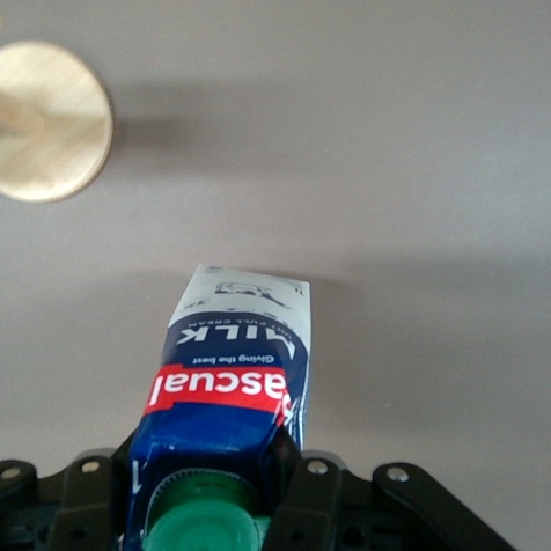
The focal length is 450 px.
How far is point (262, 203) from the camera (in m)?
0.372
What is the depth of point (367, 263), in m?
0.374
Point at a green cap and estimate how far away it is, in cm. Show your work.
Location: (200, 513)
Opposite edges: (151, 511), (255, 511)
Size in the image = 255 - 151 = 104 px
Real size ~ 2.8 cm
Distance = focal length * real size / size in the image = 450 * 2.8 / 104 = 12.1 cm
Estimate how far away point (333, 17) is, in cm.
35.5
